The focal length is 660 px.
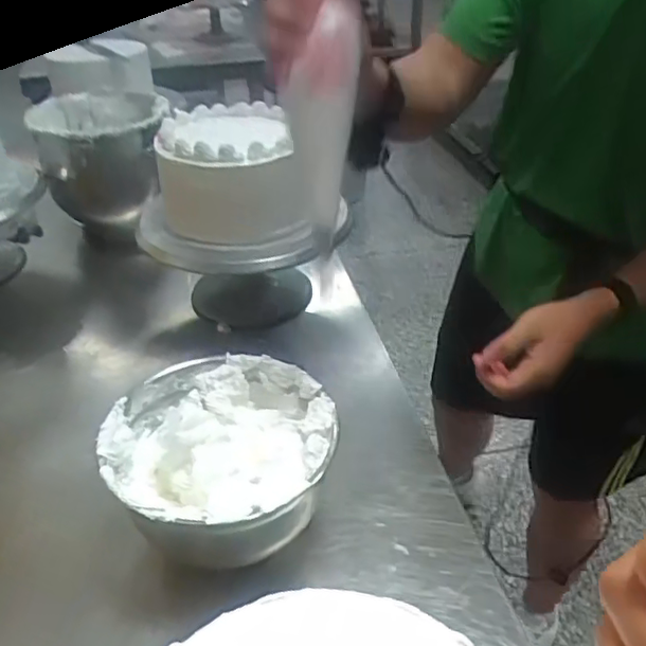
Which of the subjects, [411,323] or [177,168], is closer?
[177,168]

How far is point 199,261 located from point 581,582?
3.672 ft

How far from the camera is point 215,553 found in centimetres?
55.6

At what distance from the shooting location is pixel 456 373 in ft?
3.966

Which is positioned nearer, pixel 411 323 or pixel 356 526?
pixel 356 526

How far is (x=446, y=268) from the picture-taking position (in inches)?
88.27

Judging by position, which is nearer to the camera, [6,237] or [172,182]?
[172,182]

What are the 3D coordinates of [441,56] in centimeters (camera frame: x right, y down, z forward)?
(12.7, -28.7, 70.7)

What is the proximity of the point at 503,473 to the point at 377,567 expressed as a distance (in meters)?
1.101

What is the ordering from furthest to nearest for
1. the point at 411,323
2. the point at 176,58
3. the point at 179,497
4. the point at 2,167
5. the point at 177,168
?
1. the point at 411,323
2. the point at 176,58
3. the point at 2,167
4. the point at 177,168
5. the point at 179,497

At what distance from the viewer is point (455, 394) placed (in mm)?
1224

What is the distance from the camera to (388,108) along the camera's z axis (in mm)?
638

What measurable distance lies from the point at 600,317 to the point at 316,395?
1.000 ft

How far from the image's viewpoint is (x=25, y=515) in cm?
68.7

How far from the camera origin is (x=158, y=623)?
1.756ft

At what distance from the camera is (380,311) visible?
81.73 inches

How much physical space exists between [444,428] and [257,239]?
2.104ft

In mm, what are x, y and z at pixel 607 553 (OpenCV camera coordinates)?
(622, 504, 1437)

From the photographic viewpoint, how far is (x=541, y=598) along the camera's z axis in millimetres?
1252

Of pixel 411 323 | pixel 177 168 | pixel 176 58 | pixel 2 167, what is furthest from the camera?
pixel 411 323

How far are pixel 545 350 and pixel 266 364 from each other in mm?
280

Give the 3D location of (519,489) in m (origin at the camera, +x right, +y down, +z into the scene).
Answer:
(0.474, 0.403, 1.587)

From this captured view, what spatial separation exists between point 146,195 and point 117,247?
0.336ft
